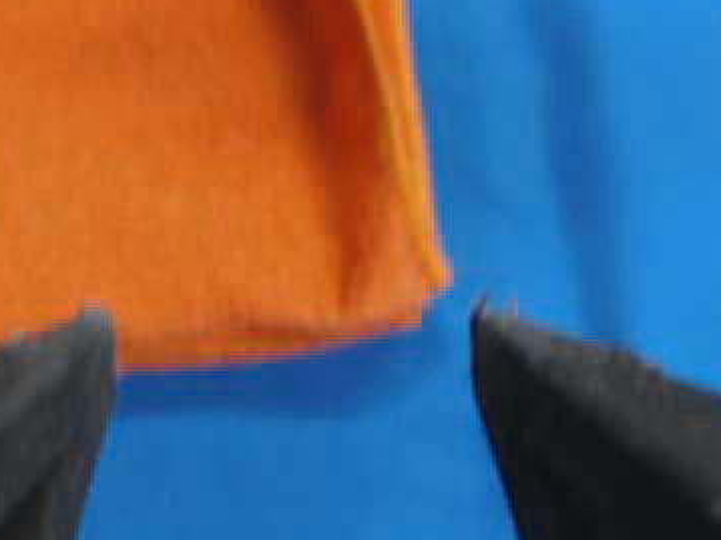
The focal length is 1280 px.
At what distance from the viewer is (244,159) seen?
1.050 ft

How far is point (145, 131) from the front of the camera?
12.68 inches

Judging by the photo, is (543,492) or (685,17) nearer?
(543,492)

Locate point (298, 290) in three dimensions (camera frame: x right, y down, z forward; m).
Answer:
(-0.015, 0.005, 0.305)

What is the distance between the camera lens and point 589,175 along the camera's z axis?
12.92 inches

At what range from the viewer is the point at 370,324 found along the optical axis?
303 millimetres

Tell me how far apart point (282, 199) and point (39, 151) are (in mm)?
63

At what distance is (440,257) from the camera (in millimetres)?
312

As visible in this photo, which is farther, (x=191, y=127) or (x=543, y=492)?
(x=191, y=127)

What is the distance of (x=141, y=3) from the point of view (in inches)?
13.29

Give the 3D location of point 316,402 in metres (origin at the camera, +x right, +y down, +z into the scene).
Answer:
(-0.010, 0.031, 0.303)

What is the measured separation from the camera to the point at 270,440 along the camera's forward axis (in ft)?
0.982

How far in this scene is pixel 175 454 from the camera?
0.297 m

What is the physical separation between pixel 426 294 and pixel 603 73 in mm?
80

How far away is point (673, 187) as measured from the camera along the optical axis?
0.328 meters

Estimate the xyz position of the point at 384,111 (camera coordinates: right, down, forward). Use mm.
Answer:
(6, -40, 323)

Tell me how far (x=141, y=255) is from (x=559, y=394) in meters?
0.199

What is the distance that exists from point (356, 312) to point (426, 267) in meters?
0.021

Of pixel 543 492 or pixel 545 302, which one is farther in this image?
pixel 545 302

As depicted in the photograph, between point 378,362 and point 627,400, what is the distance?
0.195 metres

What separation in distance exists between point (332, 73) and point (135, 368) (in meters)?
0.092
